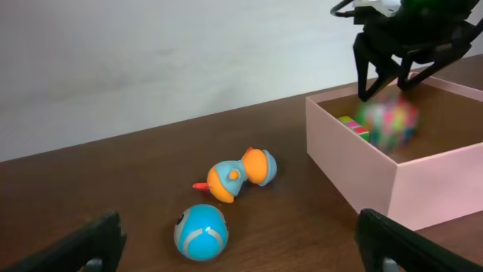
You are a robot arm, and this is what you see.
<question>Relative to the TCP, is the blue ball toy at (201, 227) off to the right?</question>
<answer>no</answer>
<question>Robot self-check: advance 0.16 m in gripper direction; still short of the blue ball toy at (201, 227)?</question>
<answer>no</answer>
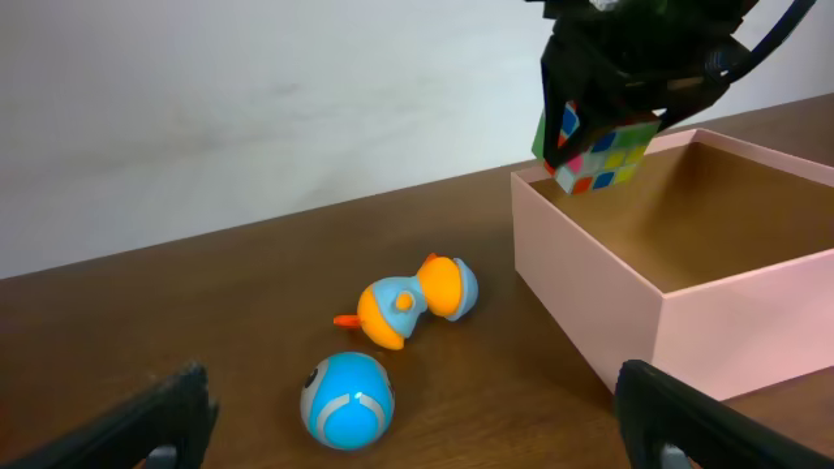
<question>Relative to the TCP, is the blue ball toy at (345, 392) off to the right?</question>
<answer>no</answer>
<question>Robot self-check: advance 0.051 m in gripper direction; still short of the blue ball toy at (345, 392)?</question>
<answer>yes</answer>
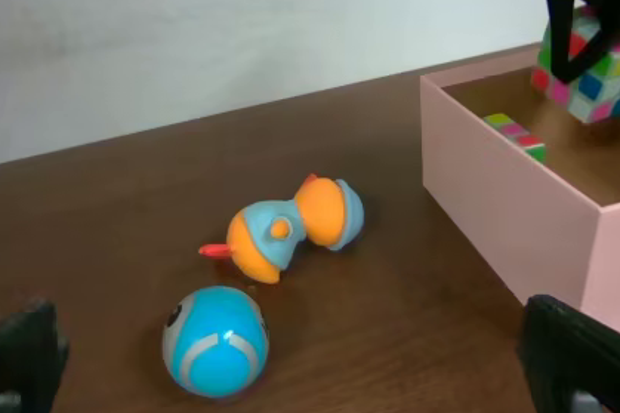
<question>Relative to the TCP, is the blue ball toy at (213, 332) off to the right?</question>
<answer>no</answer>
<question>Robot self-check: advance 0.09 m in gripper direction; still short of the blue ball toy at (213, 332)?</question>
<answer>yes</answer>
